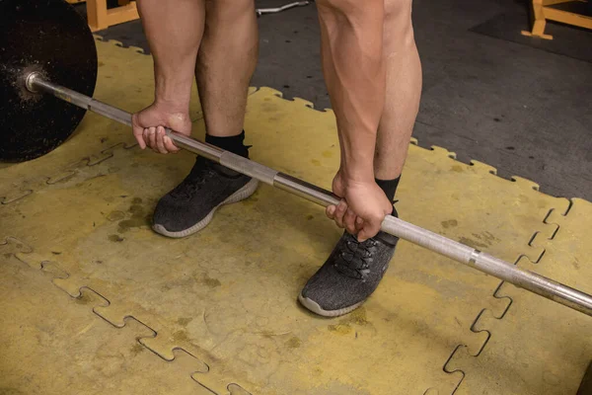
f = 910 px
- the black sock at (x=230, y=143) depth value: 1.99 m.
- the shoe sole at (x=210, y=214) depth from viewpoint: 1.98 m.
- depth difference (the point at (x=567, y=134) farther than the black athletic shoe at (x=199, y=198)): 0.51 m.
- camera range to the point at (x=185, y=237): 1.95 m.
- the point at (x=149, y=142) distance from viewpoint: 1.87 m.
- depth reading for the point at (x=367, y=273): 1.81 m.
